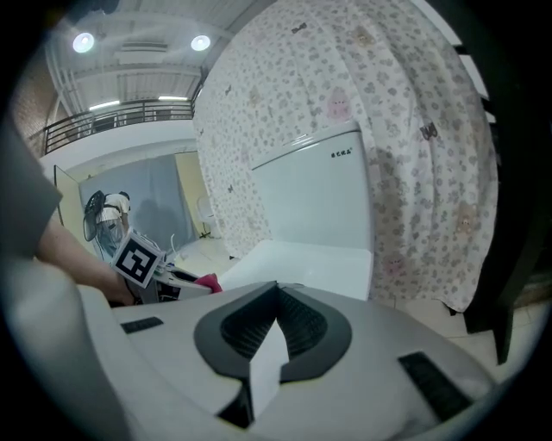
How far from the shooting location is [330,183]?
0.972ft

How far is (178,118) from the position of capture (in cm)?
253.5

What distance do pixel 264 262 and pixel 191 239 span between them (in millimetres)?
2600

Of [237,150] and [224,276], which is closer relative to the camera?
[224,276]

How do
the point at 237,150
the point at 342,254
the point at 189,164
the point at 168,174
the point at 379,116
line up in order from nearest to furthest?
the point at 342,254 → the point at 379,116 → the point at 237,150 → the point at 168,174 → the point at 189,164

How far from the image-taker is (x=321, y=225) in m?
0.35

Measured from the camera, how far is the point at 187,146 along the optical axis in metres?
2.79

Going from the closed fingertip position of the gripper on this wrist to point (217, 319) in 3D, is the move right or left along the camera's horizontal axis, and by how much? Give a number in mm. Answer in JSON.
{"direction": "left", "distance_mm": 23}

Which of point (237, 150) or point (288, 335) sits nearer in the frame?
point (288, 335)

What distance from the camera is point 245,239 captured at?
3.715 feet

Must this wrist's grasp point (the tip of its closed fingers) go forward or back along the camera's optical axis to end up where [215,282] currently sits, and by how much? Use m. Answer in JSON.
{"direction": "forward", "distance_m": 0.143}

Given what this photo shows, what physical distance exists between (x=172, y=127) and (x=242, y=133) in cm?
357.0

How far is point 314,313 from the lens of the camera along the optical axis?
2.52 inches

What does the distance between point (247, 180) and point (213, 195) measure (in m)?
0.64

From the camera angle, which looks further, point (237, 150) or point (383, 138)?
point (237, 150)

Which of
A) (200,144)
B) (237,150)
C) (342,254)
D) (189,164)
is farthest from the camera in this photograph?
(189,164)

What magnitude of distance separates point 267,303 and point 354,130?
335 mm

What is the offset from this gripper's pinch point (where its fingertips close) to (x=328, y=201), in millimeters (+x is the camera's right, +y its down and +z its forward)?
(138, -93, 210)

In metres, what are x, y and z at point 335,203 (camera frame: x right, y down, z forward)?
(0.148, -0.035, 0.306)

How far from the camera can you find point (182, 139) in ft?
8.78

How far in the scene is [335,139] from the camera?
251mm

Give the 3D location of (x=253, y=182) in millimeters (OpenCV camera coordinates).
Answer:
(-151, -230, 818)

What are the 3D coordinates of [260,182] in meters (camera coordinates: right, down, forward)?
(-0.058, -0.124, 0.443)

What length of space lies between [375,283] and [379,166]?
519 millimetres

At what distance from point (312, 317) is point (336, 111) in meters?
0.61

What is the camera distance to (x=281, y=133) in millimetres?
563

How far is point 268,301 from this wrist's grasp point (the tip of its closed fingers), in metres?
0.02
